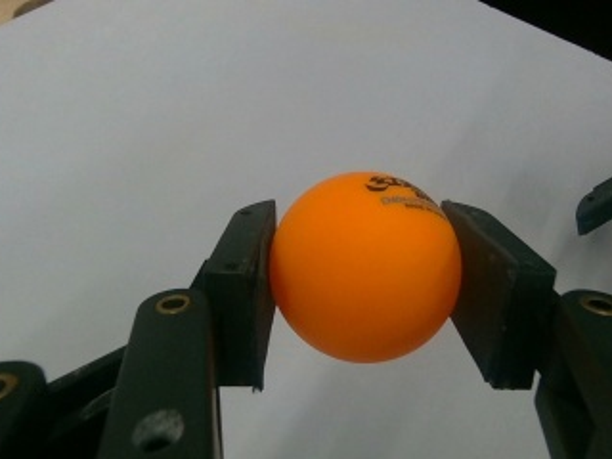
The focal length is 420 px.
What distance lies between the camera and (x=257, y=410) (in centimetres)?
17.5

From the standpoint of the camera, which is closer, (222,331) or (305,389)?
(222,331)

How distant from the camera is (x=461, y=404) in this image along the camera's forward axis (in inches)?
7.33

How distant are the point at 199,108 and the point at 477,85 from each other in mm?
202

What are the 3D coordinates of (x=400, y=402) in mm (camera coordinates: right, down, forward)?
(42, 77, 183)

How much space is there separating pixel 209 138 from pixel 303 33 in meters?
0.126

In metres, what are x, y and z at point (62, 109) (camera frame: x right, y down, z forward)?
(-0.143, -0.070, 0.245)

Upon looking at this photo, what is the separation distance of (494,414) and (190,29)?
0.304 m

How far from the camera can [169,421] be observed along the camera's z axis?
1.97 inches

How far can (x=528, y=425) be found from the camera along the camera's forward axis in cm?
18.5

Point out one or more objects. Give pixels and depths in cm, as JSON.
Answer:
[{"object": "ball", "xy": [366, 266], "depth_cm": 8.0}]

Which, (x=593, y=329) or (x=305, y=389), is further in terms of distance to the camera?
(x=305, y=389)

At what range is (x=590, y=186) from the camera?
0.880 ft

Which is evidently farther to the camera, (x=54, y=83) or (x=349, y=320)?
(x=54, y=83)

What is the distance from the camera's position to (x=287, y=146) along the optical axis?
0.253 metres

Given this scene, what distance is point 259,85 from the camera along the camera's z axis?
277 millimetres

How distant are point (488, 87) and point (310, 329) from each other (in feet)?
0.946

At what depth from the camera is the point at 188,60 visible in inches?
11.07
